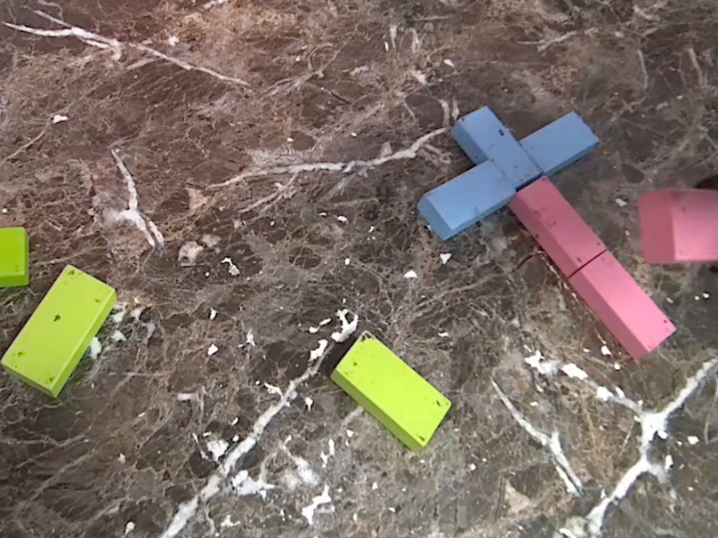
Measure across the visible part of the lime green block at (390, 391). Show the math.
Real span ≈ 6.0 cm
Endpoints: (347, 354), (435, 430)
Span in pixels = sqrt((435 - 347)^2 + (430 - 354)^2) = 116 px
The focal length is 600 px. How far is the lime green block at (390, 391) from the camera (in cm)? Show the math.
Distance from the camera = focal length * real span / span in pixels = 600 * 6.0 / 116 = 31.0 cm
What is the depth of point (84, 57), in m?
0.410
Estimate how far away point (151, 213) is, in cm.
36.6
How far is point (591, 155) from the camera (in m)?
0.446
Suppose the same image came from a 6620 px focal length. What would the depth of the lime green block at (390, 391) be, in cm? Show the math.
Distance from the camera = focal length * real span / span in pixels = 6620 * 6.0 / 116 = 342.4 cm
